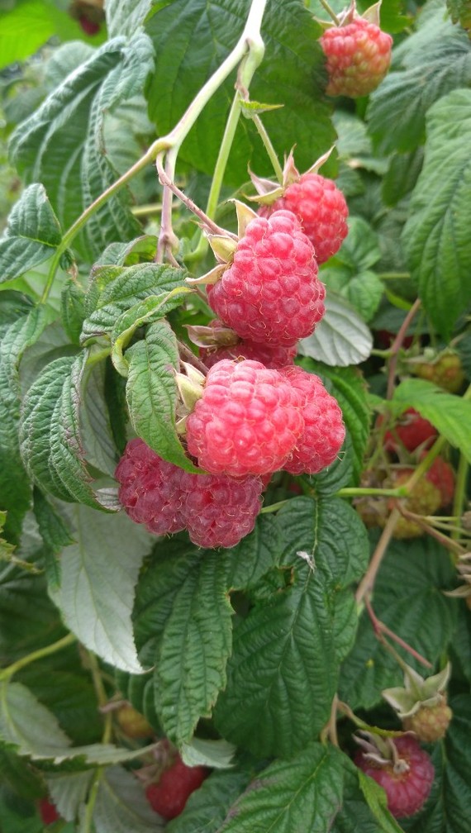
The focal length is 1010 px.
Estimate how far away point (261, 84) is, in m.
0.28
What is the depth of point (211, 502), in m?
0.21
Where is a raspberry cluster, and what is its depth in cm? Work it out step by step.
Location: (249, 381)
Opposite edges: (193, 540), (316, 176)
Apparent size = sqrt((316 - 193)^2 + (540 - 176)^2) = 384 px
Actual size: about 7.9 cm
Distance from the camera = focal length * actual size / apparent size = 1010 * 7.9 / 384 = 20.8 cm
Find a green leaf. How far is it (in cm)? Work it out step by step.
Location: (82, 140)
Opposite edges: (75, 245), (103, 44)
Apparent size = sqrt((103 - 75)^2 + (245 - 44)^2) = 203 px
Actual size: about 5.6 cm
Distance from the camera = focal length * actual size / apparent size = 1010 * 5.6 / 203 = 27.9 cm
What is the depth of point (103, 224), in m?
0.26
